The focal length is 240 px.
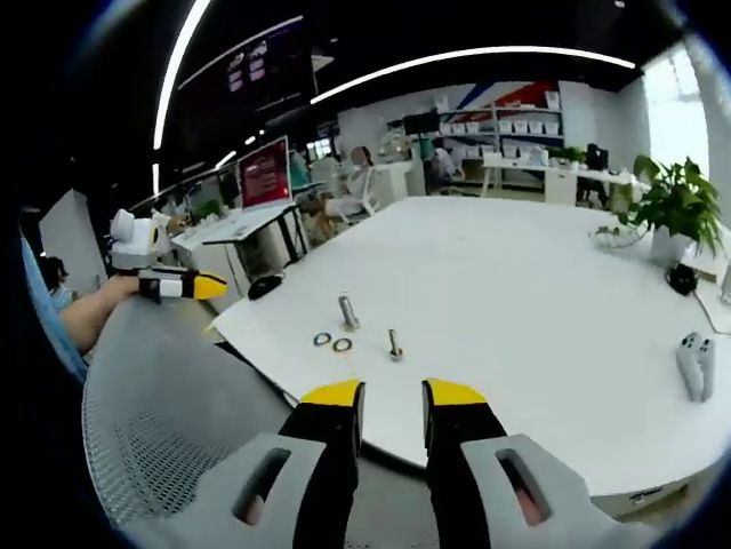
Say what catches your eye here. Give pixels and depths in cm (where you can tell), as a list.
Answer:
- bolt (394,344): 35.5 cm
- stud (348,311): 42.9 cm
- washers (322,340): 43.0 cm
- white controller (696,364)

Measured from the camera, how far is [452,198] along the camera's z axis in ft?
3.936

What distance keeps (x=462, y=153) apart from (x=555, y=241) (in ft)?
16.545

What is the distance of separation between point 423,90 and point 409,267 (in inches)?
234.19

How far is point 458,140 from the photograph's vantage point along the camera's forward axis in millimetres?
4664

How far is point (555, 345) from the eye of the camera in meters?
0.307

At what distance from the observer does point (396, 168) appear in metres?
3.661

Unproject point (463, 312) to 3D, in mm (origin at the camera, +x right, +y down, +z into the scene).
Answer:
(152, 69, 431)

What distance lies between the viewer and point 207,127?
3.087m

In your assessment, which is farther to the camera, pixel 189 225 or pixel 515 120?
pixel 515 120

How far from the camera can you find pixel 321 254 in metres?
0.800

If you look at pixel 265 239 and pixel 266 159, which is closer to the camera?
pixel 266 159

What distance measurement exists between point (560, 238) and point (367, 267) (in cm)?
62.5

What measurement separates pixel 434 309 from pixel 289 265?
20.66 inches

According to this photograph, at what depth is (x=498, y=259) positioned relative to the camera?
1.896 feet

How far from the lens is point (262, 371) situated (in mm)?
373

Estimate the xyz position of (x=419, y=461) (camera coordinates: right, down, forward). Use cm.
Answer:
(4.3, 21.1, 21.3)

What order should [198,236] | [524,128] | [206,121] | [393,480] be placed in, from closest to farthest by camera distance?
[393,480] < [198,236] < [206,121] < [524,128]
